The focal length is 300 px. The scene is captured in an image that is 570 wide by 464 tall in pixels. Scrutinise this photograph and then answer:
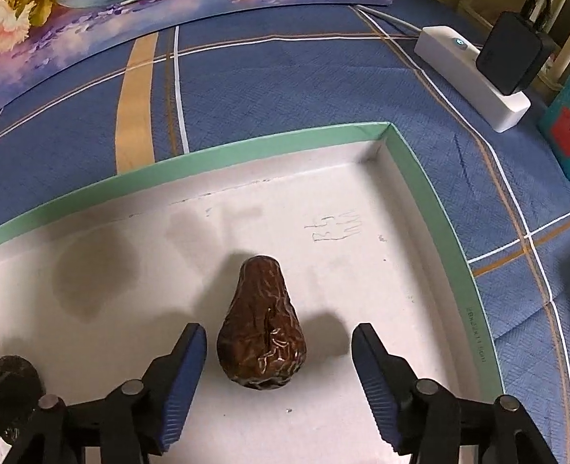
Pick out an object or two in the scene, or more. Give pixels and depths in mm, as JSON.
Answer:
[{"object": "tray", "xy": [429, 191], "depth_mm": 130}]

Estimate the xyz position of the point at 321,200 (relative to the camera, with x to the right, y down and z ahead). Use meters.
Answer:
(0.019, -0.017, 0.157)

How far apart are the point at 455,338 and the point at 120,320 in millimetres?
166

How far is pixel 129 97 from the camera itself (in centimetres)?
18.6

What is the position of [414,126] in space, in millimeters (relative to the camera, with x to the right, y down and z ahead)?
(87, -72, 181)

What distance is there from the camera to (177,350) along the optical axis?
90 millimetres

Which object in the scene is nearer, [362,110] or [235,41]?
[362,110]

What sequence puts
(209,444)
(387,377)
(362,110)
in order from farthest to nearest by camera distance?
(362,110), (209,444), (387,377)

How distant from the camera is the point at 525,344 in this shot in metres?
0.125

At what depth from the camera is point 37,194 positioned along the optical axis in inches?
6.07

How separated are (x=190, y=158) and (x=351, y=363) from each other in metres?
0.121

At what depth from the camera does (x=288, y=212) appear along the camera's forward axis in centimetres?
15.3

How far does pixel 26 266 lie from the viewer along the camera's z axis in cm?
13.6

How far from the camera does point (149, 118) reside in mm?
174

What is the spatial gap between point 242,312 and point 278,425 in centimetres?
5.7

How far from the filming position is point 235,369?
9.6 centimetres

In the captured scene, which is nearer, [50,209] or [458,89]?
[50,209]

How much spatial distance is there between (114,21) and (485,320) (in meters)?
0.379
